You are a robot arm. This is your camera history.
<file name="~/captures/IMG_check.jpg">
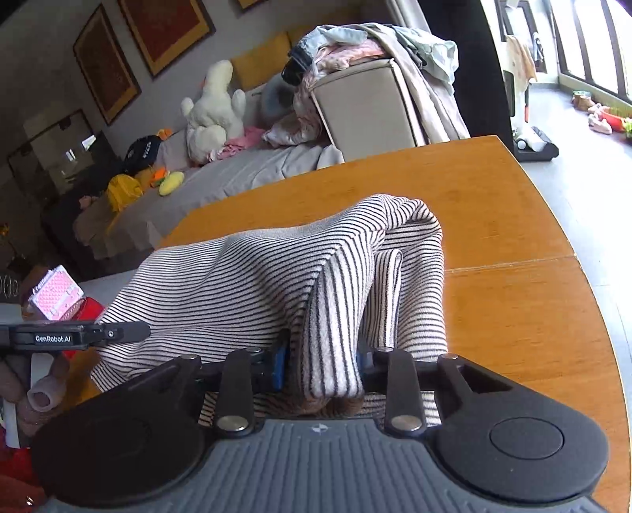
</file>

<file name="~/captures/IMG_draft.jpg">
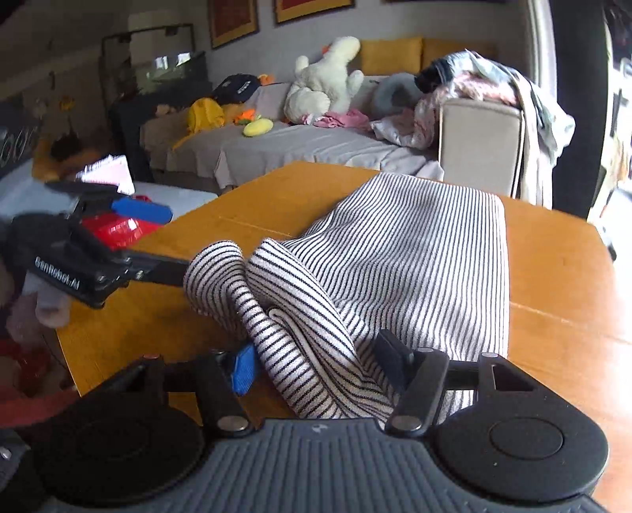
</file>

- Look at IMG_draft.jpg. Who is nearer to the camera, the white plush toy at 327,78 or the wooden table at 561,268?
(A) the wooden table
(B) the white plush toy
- A
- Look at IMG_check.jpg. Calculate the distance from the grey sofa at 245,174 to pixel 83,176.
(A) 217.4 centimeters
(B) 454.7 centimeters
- A
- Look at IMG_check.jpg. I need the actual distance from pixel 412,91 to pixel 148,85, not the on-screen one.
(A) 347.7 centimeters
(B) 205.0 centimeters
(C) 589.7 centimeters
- B
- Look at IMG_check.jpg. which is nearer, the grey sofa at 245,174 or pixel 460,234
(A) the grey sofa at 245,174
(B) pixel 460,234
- B
